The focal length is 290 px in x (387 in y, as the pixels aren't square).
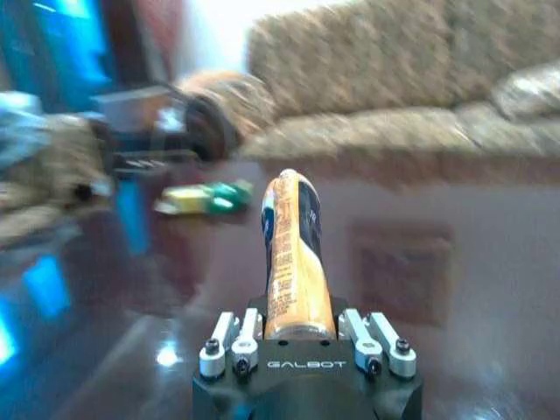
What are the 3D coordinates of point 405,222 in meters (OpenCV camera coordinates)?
(0.242, 0.012, 0.556)

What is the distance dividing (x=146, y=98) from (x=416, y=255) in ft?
6.34

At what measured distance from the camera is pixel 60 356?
15.72 inches

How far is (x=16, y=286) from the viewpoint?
569mm

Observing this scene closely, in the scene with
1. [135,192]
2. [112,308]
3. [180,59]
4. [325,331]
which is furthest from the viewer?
[180,59]

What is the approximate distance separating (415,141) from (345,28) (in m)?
0.87

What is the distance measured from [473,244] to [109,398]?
1.827 ft

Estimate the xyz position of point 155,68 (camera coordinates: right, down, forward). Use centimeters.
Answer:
(-123.1, -105.9, 272.2)

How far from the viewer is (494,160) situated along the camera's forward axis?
74.2 cm

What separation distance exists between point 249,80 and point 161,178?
1.08 metres

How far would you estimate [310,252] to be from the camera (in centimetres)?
24.4

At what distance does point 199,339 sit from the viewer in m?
0.39

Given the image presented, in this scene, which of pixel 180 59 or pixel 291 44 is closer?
pixel 291 44

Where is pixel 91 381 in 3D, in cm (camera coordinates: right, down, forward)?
(-24.5, 16.0, 35.9)

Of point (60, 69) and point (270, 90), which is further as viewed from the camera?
point (60, 69)

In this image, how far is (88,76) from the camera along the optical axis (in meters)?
2.51

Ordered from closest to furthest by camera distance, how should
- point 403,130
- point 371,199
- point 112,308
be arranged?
1. point 112,308
2. point 371,199
3. point 403,130

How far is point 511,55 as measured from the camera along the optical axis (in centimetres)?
141.8

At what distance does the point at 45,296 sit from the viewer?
1.718 ft

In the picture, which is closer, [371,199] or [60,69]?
[371,199]

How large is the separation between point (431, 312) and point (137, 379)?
381 millimetres

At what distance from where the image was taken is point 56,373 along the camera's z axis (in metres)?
0.38

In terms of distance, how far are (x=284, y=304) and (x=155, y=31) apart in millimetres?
2638
